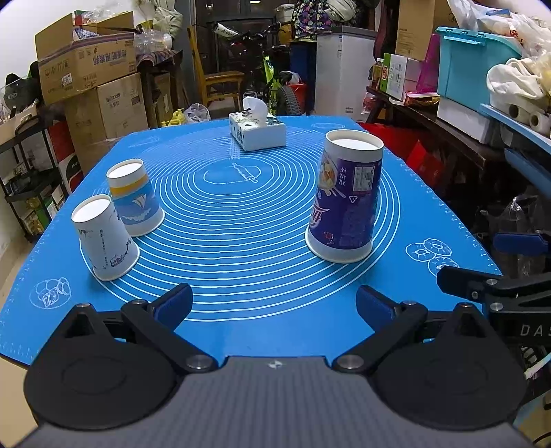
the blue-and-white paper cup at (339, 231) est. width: 6.0 centimeters
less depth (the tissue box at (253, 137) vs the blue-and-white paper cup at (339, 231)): the blue-and-white paper cup
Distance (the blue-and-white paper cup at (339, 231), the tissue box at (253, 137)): 30.7 centimeters
